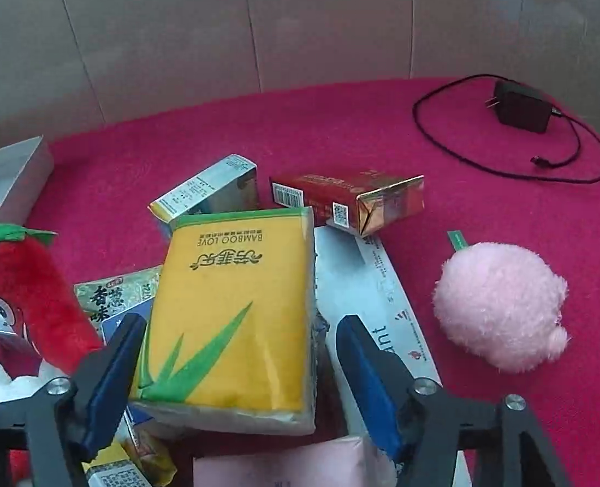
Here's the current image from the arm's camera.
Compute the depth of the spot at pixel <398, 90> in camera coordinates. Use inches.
14.3
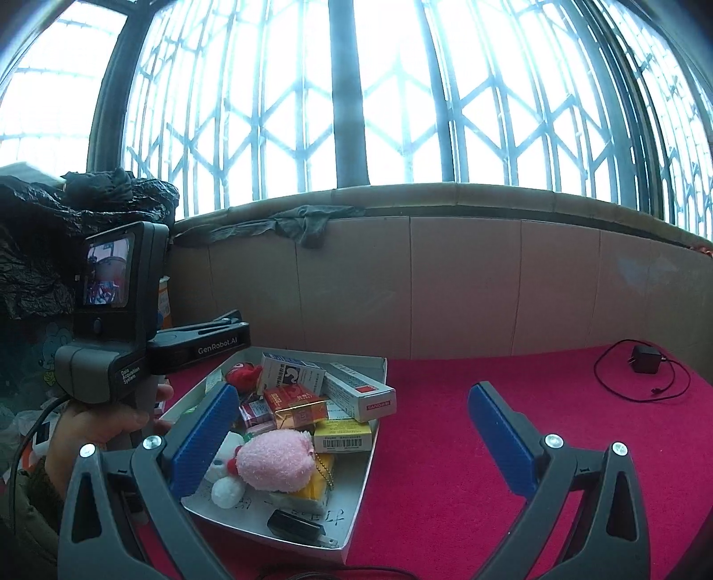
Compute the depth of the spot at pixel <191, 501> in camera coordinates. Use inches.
7.5
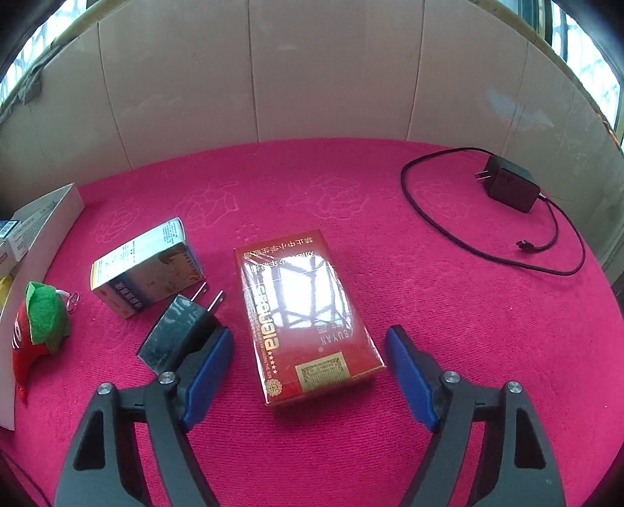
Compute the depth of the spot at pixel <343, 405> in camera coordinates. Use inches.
3.9
